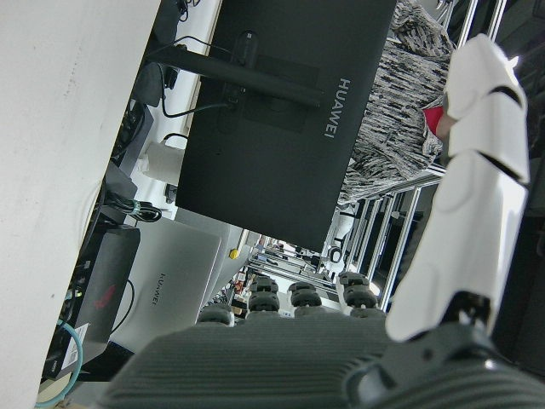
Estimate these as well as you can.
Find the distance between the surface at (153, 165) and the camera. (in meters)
I'd estimate 0.852 m.
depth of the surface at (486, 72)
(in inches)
The surface at (486, 72) sits about 4.2 in away.
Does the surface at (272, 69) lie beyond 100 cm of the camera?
no
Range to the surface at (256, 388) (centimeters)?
7.9 cm.
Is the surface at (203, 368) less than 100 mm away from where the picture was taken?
yes
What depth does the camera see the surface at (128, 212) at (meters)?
The surface at (128, 212) sits about 0.684 m away.
